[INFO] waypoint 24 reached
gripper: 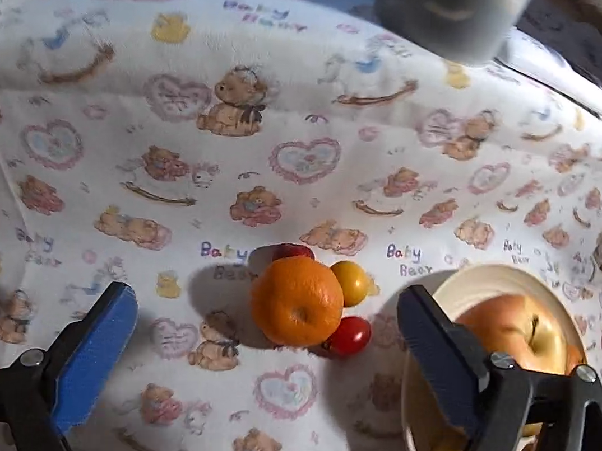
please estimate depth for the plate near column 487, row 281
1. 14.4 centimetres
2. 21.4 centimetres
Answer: 2. 21.4 centimetres
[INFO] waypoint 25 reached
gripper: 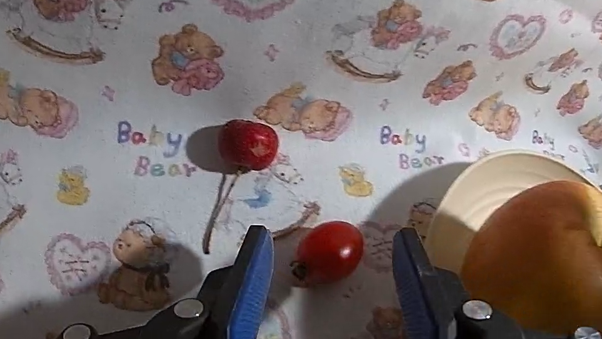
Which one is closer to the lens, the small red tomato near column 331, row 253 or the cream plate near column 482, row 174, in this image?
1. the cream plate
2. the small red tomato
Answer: 2. the small red tomato
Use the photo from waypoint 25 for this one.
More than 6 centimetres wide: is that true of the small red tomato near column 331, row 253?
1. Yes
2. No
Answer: 2. No
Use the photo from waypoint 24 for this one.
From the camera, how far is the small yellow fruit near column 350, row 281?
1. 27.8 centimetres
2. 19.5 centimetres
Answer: 2. 19.5 centimetres
